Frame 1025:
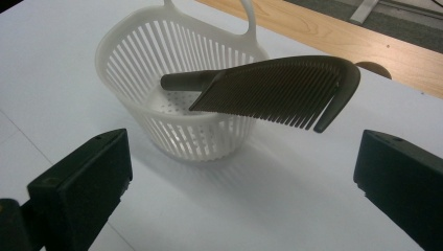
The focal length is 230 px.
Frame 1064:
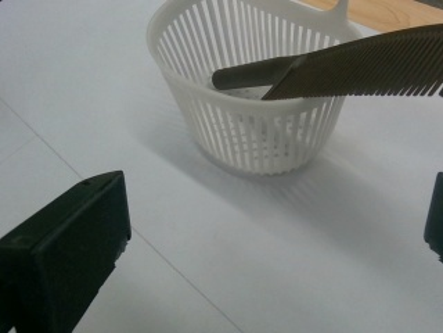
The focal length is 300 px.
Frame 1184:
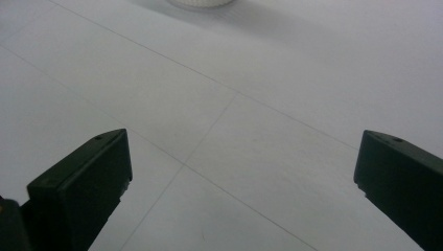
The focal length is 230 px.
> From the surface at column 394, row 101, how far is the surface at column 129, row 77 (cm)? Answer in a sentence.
The distance from the surface at column 394, row 101 to the surface at column 129, row 77 is 27.5 cm.
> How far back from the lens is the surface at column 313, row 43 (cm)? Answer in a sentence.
The distance from the camera to the surface at column 313, row 43 is 26.4 cm.
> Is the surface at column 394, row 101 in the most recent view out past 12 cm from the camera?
yep
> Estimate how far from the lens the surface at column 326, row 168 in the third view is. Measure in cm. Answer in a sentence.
The range from the camera to the surface at column 326, row 168 in the third view is 19.5 cm.
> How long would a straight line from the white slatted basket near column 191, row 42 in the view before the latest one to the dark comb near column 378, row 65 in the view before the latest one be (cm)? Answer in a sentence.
The vector from the white slatted basket near column 191, row 42 in the view before the latest one to the dark comb near column 378, row 65 in the view before the latest one has a length of 16.0 cm.
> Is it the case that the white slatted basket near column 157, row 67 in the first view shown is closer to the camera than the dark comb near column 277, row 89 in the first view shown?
nope
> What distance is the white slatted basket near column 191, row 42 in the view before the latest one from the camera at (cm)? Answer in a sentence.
The white slatted basket near column 191, row 42 in the view before the latest one appears at a camera distance of 24.7 cm.
